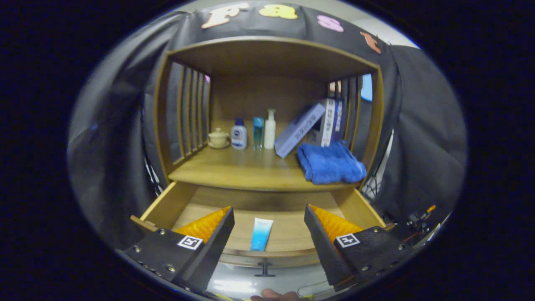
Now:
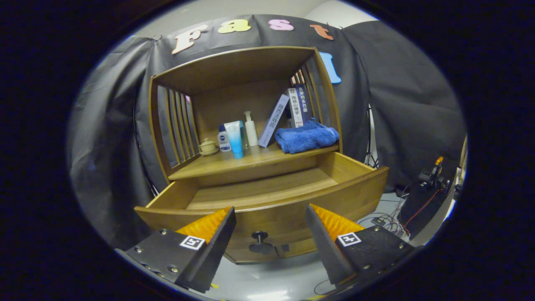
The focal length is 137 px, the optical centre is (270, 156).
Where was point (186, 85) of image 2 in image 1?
[208, 65]
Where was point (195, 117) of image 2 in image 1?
[211, 100]
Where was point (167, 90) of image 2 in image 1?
[184, 68]
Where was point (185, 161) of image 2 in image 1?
[190, 153]
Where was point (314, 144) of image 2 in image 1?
[340, 179]
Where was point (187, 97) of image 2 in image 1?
[207, 77]
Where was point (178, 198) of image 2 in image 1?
[177, 201]
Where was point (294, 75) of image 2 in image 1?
[335, 82]
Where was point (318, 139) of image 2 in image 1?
[346, 176]
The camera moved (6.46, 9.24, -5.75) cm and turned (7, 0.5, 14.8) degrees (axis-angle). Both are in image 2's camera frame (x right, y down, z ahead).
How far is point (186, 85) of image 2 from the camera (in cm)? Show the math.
Same point in image 1: (208, 65)
Lens distortion: too large to triangulate
Depth by eye ~ 42.0 cm
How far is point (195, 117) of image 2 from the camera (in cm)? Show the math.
Same point in image 1: (211, 100)
Lens distortion: too large to triangulate
Depth by eye ~ 61.0 cm
